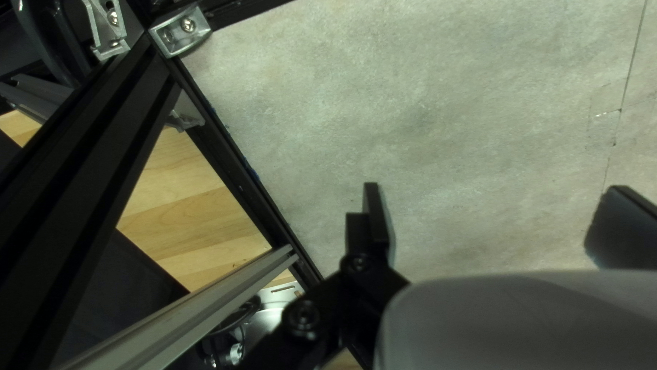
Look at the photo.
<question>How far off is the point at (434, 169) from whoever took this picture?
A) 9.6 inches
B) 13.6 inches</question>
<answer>B</answer>
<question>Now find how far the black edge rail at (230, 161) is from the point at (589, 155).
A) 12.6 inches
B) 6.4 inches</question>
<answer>A</answer>
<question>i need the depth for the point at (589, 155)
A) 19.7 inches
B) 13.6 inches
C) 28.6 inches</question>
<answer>B</answer>
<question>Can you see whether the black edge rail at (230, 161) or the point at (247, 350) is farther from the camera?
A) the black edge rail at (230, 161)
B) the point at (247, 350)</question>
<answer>B</answer>
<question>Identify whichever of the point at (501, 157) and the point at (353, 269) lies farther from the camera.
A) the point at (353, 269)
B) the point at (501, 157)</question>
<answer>B</answer>
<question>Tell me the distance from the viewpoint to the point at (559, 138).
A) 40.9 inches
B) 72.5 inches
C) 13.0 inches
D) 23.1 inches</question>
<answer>C</answer>
